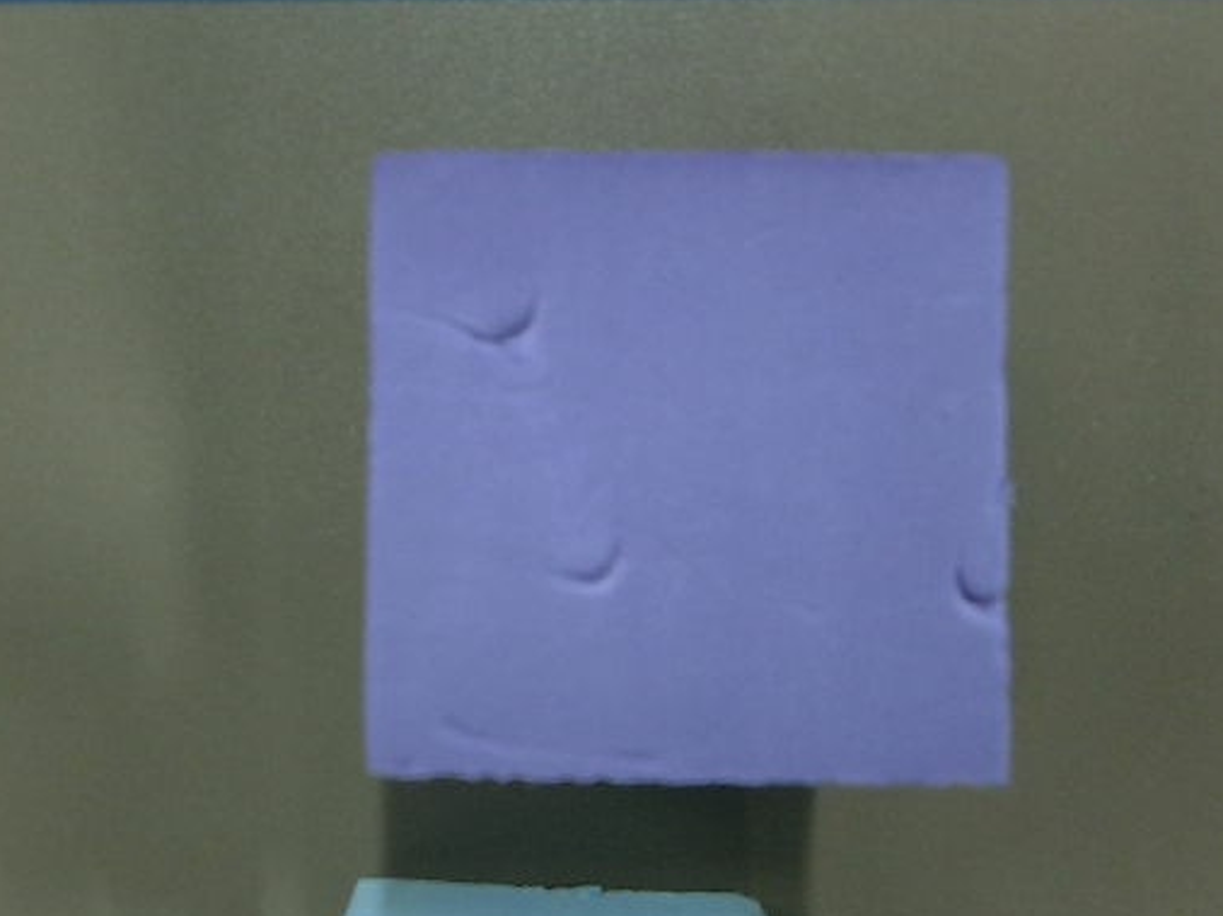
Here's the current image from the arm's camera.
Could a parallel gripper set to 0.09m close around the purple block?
Yes.
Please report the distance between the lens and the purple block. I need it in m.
0.105
